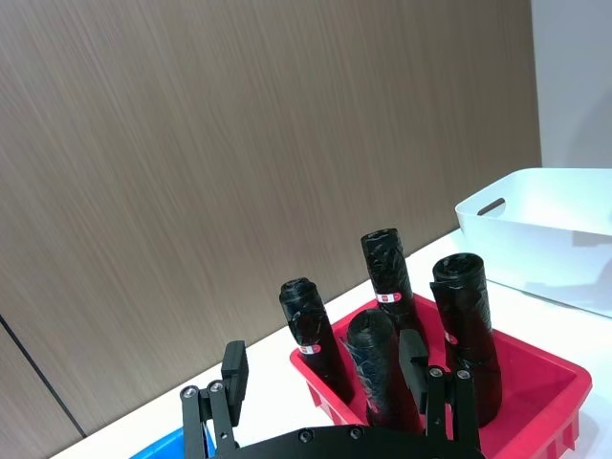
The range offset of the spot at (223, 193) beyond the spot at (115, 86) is 86mm.
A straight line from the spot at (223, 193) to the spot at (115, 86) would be 192mm long.
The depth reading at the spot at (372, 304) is 492mm.
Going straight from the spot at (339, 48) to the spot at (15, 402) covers 667mm.
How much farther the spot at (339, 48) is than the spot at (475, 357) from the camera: 230mm.
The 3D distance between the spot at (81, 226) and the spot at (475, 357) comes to 480mm.
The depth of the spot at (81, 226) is 477mm.
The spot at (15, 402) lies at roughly 481mm from the camera.
